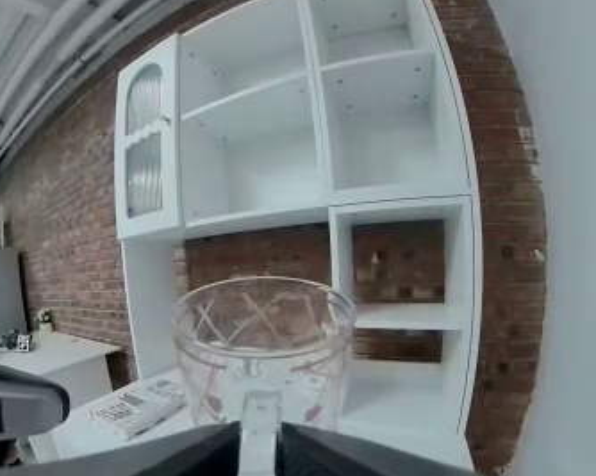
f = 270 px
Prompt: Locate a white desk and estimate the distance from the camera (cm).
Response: column 52, row 359, 99.3 centimeters

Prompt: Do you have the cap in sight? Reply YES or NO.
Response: NO.

